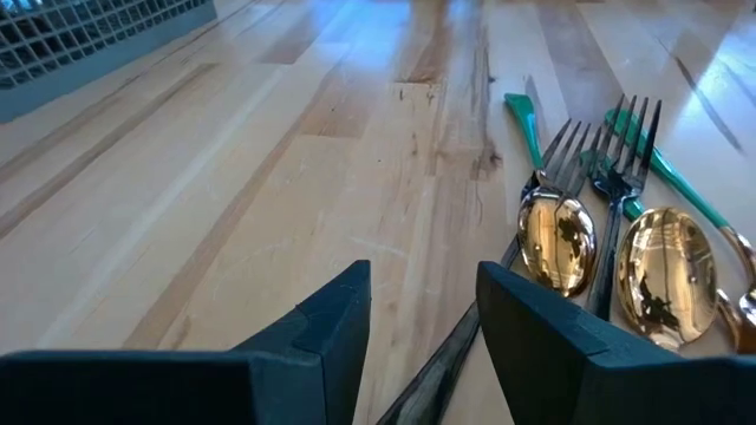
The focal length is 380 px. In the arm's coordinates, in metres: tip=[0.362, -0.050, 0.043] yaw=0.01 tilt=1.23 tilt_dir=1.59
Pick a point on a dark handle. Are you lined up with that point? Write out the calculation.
Dark handle: at (440, 359)
Going straight down, the gripper lands at: (411, 363)
Error right in the picture ≈ 0.010 m
Error up in the picture ≈ 0.002 m
Picture right, in the arm's axes = (cos(yaw), sin(yaw)) = (cos(0.01), sin(0.01)) = (1.000, 0.010)
Picture up, in the arm's axes = (-sin(yaw), cos(yaw)) = (-0.010, 1.000)
Move = error right × picture right + error up × picture up = 0.010 × (1.000, 0.010) + 0.002 × (-0.010, 1.000) = (0.010, 0.002) m
Goal = tip + move = (0.362, -0.050) + (0.010, 0.002) = (0.372, -0.048) m
Distance to move = √(0.010² + 0.002²) = 0.010 m
Lined up (within 0.02 m)? 0.010 < 0.02, so yes
